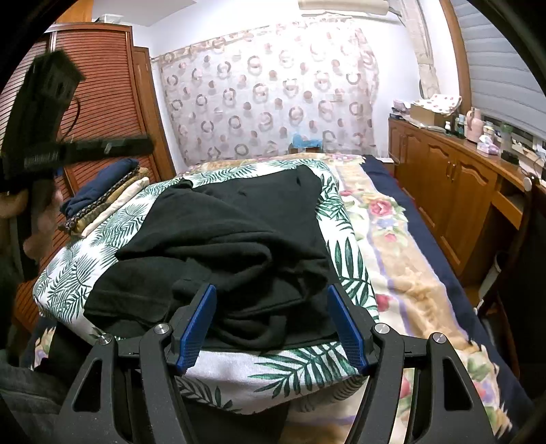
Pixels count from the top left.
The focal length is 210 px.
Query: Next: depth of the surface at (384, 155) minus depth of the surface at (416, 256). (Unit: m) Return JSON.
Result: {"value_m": 1.36}
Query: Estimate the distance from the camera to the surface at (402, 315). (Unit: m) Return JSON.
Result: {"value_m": 0.40}
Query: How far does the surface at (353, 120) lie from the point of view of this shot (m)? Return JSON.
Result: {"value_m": 1.76}
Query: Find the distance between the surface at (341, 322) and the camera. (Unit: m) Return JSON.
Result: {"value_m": 0.09}
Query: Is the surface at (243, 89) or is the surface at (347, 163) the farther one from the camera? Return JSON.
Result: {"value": "surface at (243, 89)"}
